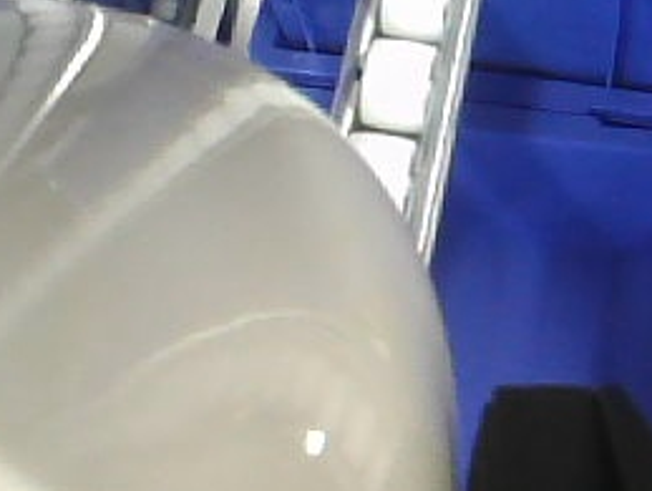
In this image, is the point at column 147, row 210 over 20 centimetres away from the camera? no
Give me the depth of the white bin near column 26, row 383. about 7.4 centimetres
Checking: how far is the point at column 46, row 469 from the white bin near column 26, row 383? about 0.6 centimetres
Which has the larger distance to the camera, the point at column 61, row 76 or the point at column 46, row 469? the point at column 61, row 76
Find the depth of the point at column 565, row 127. about 78.6 centimetres
